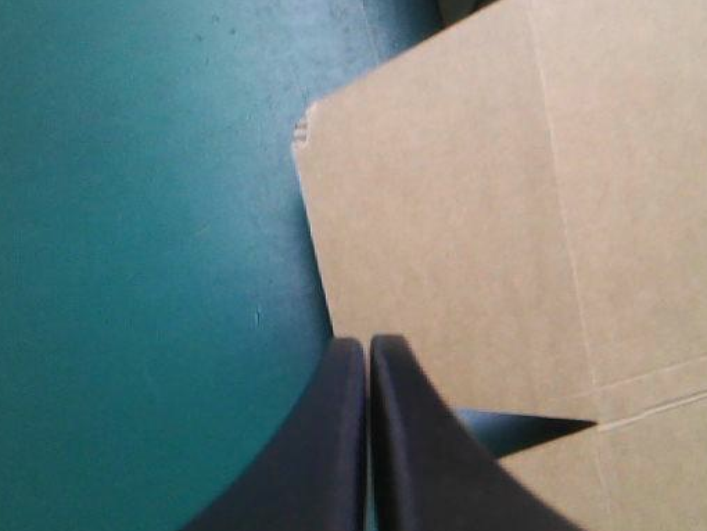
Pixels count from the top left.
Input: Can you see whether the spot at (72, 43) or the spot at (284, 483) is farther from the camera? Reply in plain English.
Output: Probably the spot at (72, 43).
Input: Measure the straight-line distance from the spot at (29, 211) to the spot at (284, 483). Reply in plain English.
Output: I get 28.4 cm.
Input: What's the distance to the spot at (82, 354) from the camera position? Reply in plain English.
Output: Approximately 31.4 cm.
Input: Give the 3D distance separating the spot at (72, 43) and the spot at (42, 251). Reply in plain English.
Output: ~10.1 cm
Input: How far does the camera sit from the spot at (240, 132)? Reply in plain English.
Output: The spot at (240, 132) sits about 32.9 cm away.
